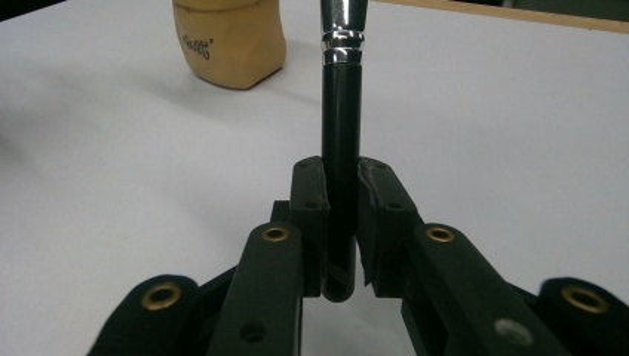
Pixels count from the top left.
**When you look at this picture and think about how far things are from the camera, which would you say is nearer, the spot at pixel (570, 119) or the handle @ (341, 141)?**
The handle @ (341, 141)

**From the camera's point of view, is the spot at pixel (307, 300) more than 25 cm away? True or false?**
False

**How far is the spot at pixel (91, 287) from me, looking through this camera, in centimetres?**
Roughly 14.0 cm

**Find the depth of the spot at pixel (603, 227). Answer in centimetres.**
Roughly 14.2 cm

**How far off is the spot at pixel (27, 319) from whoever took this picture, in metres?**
Roughly 0.132 m

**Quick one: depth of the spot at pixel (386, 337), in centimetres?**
Roughly 11.7 cm

